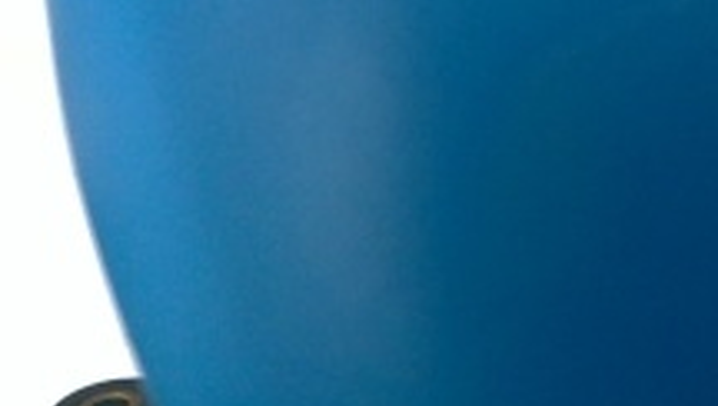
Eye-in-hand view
Prompt: How far is pixel x=1, y=78 from where the picture was taken in millimeters?
Response: 274 mm

Prompt: What is the direct line distance between pixel x=31, y=361 and pixel x=94, y=307 in millimeters?
Response: 21 mm

Prompt: depth from camera for pixel x=48, y=64
Answer in millimeters.
Response: 276 mm

